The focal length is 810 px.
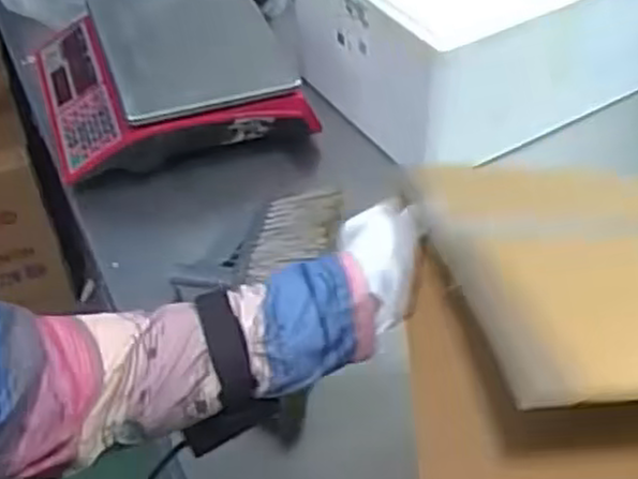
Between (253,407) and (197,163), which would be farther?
(197,163)

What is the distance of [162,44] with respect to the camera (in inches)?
45.75

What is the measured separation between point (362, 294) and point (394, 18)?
0.475 meters

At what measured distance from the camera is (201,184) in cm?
106.2

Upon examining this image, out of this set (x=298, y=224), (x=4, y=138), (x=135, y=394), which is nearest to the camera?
(x=135, y=394)

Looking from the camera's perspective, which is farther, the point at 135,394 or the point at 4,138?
the point at 4,138

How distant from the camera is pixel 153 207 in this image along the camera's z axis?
3.432 ft

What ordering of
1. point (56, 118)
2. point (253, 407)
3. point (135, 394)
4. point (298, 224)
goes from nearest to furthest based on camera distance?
point (135, 394), point (253, 407), point (298, 224), point (56, 118)

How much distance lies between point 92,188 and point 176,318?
0.582 meters

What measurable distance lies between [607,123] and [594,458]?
26.64 inches

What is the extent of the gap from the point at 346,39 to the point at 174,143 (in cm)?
25.5

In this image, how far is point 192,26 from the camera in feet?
3.778

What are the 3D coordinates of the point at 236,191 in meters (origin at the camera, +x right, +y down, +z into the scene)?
(-0.107, -0.062, 1.049)

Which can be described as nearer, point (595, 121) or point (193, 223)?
point (193, 223)

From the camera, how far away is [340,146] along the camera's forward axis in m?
1.103

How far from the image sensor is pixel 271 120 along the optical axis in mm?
1021

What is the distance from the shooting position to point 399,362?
0.857 meters

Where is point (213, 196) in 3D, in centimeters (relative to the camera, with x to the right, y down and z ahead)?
(-13.5, -5.5, 104.7)

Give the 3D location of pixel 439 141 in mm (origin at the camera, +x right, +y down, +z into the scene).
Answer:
(151, -122, 1010)

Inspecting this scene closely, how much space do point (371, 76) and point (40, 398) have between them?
689mm

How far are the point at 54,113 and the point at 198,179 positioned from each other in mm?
203

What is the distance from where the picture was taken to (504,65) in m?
0.930

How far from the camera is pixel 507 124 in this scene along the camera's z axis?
0.997m
